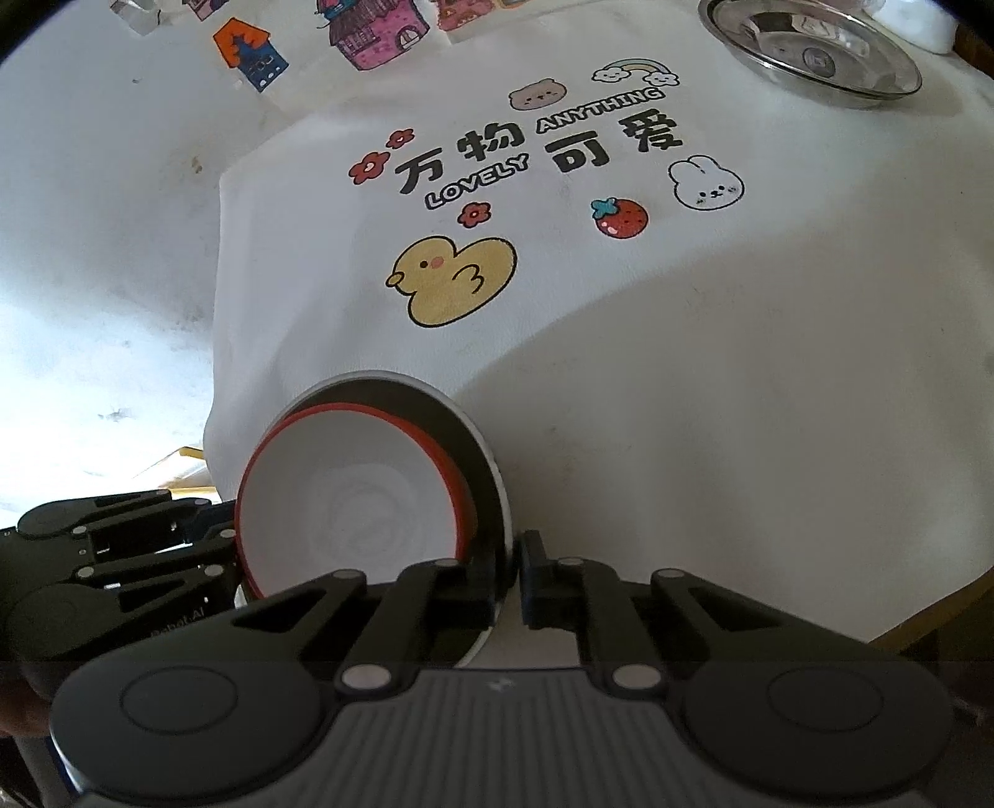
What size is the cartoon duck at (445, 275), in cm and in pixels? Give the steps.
Real size ≈ 6.0 cm
Opposite edges: (408, 303), (498, 238)
Size in pixels = √((498 − 408)² + (303 − 238)²) = 111 px
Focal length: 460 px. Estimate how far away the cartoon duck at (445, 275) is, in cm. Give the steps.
Distance from the camera = focal length × real size ÷ size in pixels = 460 × 6.0 ÷ 111 = 24.9 cm
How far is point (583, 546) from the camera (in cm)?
18.7
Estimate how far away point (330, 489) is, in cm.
14.7
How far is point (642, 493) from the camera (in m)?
0.184
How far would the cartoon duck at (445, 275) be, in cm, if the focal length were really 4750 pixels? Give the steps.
Distance from the camera = focal length × real size ÷ size in pixels = 4750 × 6.0 ÷ 111 = 256.8 cm
